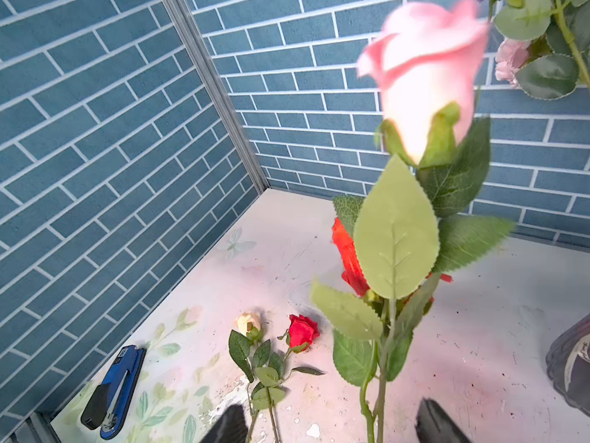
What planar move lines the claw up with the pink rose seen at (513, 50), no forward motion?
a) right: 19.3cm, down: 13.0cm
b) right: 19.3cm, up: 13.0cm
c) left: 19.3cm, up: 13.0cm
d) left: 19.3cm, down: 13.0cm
b
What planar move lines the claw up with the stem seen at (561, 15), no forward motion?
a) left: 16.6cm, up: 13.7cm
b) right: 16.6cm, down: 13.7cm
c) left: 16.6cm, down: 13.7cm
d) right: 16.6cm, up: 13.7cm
d
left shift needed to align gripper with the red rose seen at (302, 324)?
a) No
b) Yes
b
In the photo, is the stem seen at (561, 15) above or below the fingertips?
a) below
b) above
b
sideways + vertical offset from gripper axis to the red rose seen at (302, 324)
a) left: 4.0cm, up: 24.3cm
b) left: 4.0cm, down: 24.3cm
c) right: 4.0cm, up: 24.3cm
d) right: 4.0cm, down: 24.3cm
b
